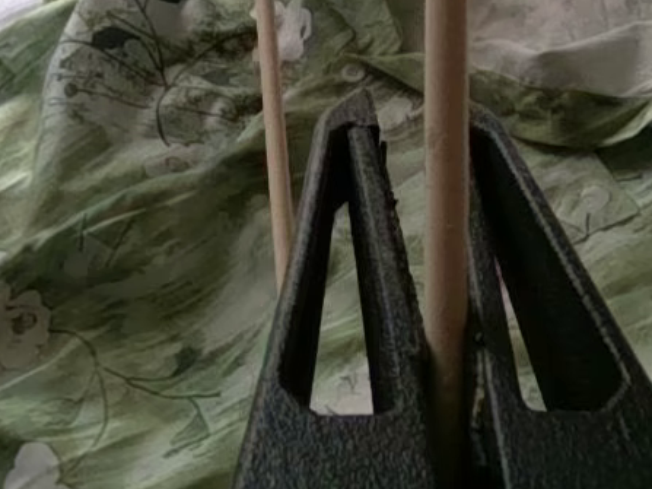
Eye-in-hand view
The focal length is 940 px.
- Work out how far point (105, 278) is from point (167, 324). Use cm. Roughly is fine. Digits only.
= 4
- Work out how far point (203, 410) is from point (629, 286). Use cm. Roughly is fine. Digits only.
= 19
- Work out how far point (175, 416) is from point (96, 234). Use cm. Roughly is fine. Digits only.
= 9
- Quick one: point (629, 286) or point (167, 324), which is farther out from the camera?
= point (167, 324)
